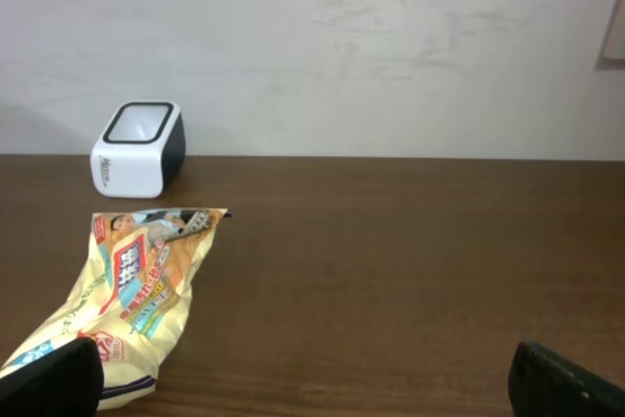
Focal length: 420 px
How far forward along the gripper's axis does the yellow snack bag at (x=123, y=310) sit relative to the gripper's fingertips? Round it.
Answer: ~7 in
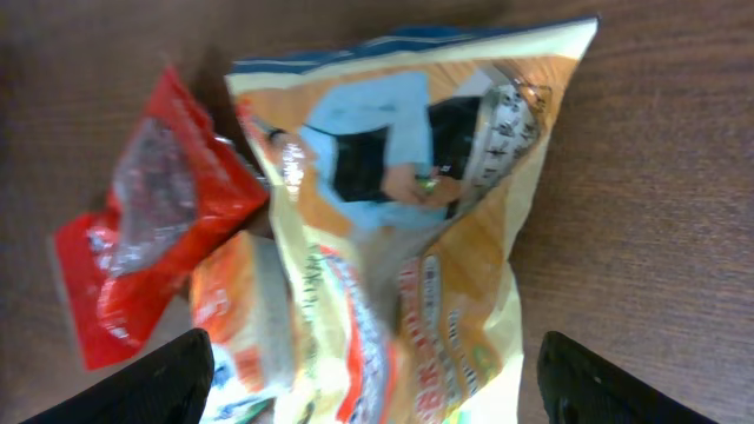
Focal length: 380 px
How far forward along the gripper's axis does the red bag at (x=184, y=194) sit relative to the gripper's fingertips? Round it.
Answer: ~4 in
